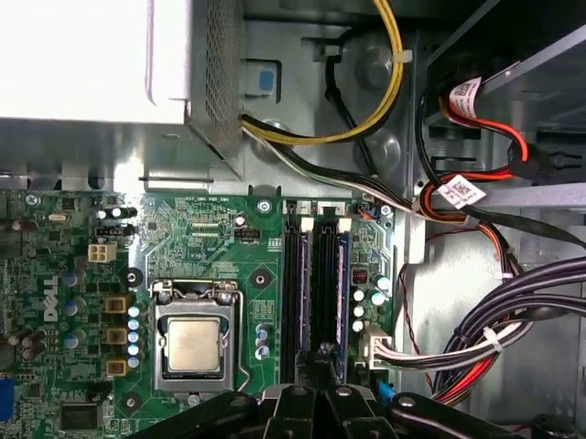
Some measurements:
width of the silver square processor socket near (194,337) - 3.0 cm.
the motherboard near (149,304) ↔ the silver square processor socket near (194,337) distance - 3.3 cm.
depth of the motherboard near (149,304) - 21.2 cm.
